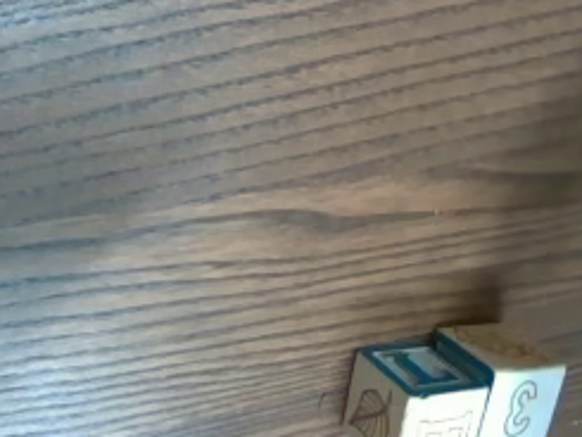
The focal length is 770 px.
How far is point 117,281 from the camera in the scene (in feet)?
0.688

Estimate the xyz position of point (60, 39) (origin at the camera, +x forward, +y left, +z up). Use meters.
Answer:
(0.179, 0.056, 0.043)

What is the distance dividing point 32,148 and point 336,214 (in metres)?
0.095

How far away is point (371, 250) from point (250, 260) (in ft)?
0.140

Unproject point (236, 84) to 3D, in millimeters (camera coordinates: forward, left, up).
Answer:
(207, 15, 36)

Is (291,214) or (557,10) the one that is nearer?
(291,214)

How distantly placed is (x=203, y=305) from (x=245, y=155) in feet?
0.151

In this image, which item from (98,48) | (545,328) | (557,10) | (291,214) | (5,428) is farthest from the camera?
(545,328)

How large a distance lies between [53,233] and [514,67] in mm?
152

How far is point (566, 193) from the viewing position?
0.285 m

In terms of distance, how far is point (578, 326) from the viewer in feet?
1.029

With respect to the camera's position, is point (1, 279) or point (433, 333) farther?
point (433, 333)

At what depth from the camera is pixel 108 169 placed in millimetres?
197

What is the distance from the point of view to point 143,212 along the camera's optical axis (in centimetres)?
20.6

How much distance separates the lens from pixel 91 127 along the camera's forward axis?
0.626ft

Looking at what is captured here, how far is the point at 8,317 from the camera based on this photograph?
19.7 cm

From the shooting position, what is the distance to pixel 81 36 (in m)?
0.182

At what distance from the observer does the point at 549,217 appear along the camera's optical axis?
28.5 cm

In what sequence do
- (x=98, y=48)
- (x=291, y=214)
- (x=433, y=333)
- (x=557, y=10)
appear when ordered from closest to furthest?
(x=98, y=48), (x=291, y=214), (x=557, y=10), (x=433, y=333)

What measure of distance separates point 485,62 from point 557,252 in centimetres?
8.3

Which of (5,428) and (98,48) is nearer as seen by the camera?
(98,48)

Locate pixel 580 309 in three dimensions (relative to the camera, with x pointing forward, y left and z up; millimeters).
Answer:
(311, -106, -34)

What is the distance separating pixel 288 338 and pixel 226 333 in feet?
0.073
